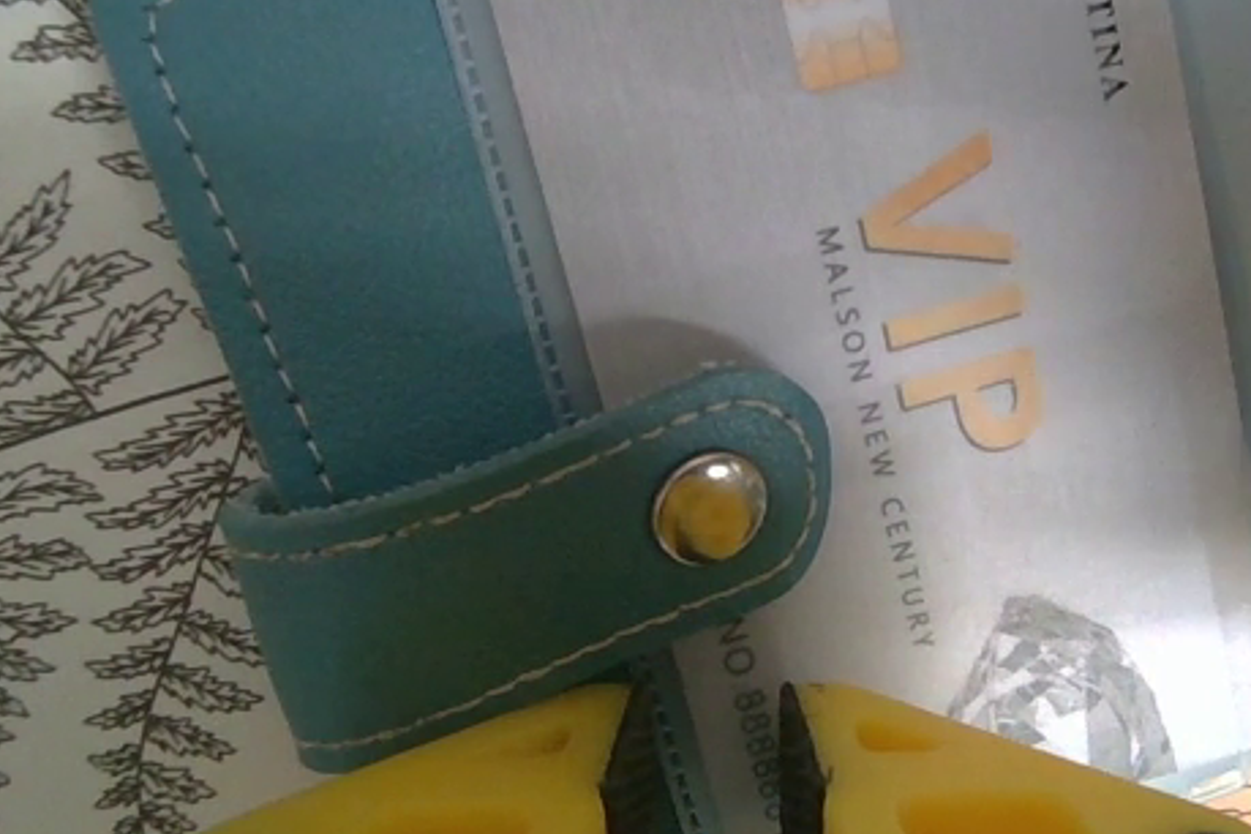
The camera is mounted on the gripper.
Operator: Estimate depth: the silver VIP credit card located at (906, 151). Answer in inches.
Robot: 3.5 inches.
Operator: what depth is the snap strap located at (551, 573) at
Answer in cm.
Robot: 8.1 centimetres.
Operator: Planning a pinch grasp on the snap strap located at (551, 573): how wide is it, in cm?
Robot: 1.9 centimetres.
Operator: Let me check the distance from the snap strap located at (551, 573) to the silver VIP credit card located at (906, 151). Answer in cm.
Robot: 4.5 centimetres.
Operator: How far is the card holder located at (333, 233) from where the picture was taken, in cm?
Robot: 8.1 centimetres.
